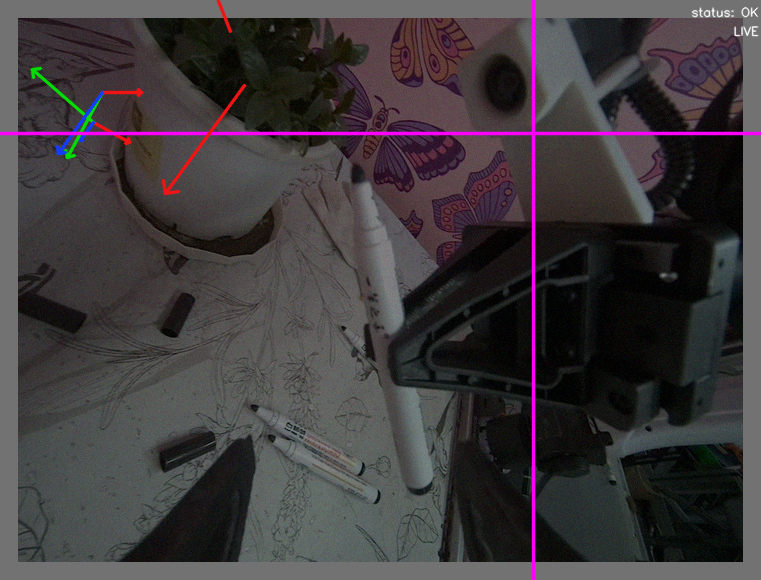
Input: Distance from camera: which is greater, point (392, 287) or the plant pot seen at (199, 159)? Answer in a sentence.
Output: Depth comparison of point (392, 287) and the plant pot seen at (199, 159): the farther is the plant pot seen at (199, 159).
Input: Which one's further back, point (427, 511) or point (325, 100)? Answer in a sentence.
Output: Between point (427, 511) and point (325, 100), the more distant from the lens is point (427, 511).
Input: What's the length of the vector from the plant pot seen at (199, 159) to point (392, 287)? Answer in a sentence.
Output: Point (392, 287) lies at a distance from the plant pot seen at (199, 159) of about 19.1 centimeters.
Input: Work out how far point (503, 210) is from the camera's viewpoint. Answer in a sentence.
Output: From the viewpoint of this photo, point (503, 210) is 59.0 centimeters away.
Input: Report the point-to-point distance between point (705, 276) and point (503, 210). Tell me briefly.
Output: Straight-line distance, point (705, 276) to point (503, 210): 51.8 centimeters.
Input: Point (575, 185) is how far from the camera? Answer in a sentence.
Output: In this image, the depth of point (575, 185) is roughly 13.1 centimeters.
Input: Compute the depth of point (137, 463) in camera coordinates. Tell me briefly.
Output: The camera's distance to point (137, 463) comes out to 19.1 centimeters.
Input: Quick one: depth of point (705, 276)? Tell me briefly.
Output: Point (705, 276) has a depth from the camera of 10.5 centimeters.
